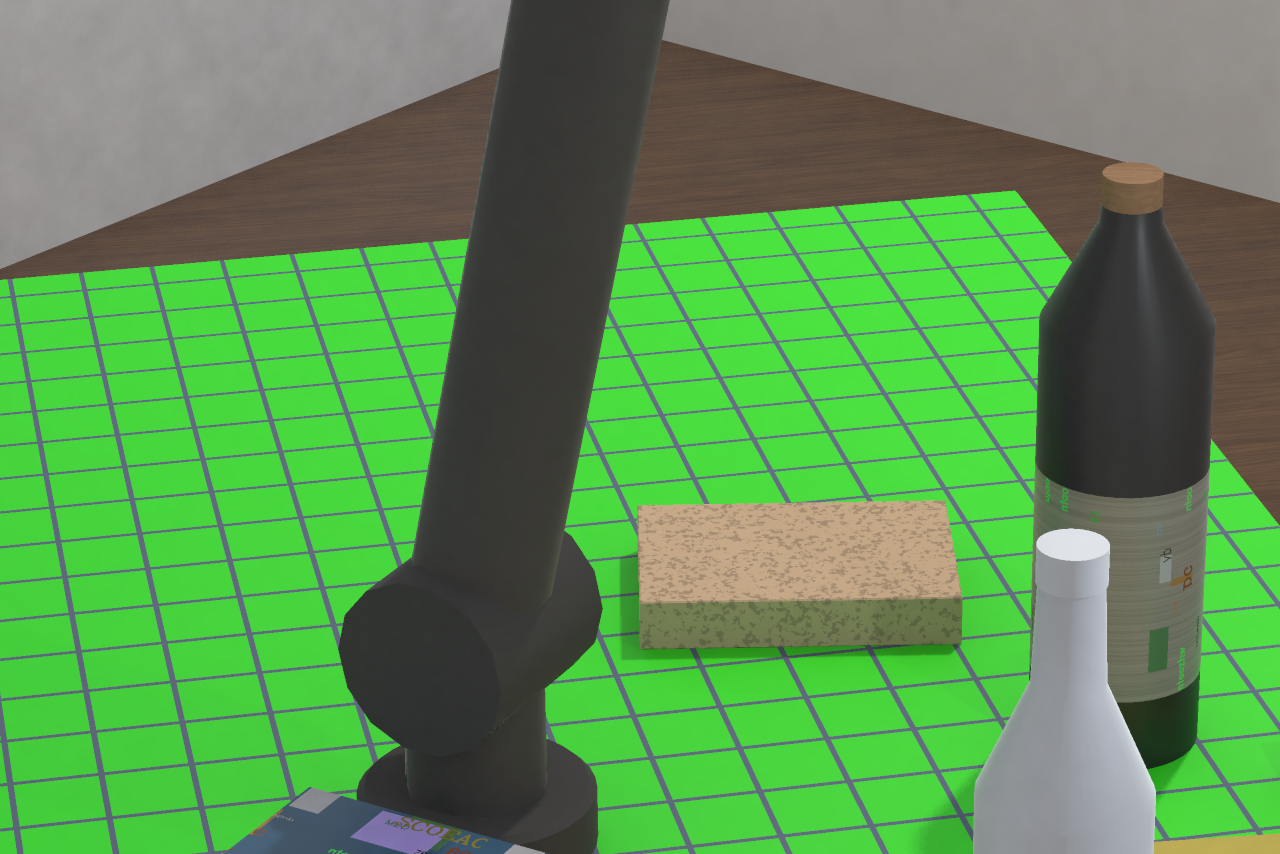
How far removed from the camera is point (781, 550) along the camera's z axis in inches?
92.87

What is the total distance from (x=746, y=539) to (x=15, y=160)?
8.859 feet

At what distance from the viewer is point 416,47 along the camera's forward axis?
5426 mm

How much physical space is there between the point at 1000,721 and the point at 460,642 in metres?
0.35

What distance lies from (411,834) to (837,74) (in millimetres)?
3538

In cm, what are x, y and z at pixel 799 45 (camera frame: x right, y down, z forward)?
(20.6, -49.2, 550.3)

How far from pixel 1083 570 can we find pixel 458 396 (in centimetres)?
37.4

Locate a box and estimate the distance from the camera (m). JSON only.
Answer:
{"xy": [797, 575], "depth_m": 2.331}

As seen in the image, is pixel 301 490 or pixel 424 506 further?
pixel 301 490

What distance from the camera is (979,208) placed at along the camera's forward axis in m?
2.90

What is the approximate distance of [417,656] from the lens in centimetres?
203.5

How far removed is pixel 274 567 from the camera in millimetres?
2413

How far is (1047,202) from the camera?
510.5 cm

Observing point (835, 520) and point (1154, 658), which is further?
point (835, 520)

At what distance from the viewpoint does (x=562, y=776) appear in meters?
2.12

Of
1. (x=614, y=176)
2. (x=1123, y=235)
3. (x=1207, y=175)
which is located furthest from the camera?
(x=1207, y=175)

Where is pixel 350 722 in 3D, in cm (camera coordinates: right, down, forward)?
(-15.2, 15.5, 224.5)

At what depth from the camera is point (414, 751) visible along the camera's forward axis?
2085 millimetres
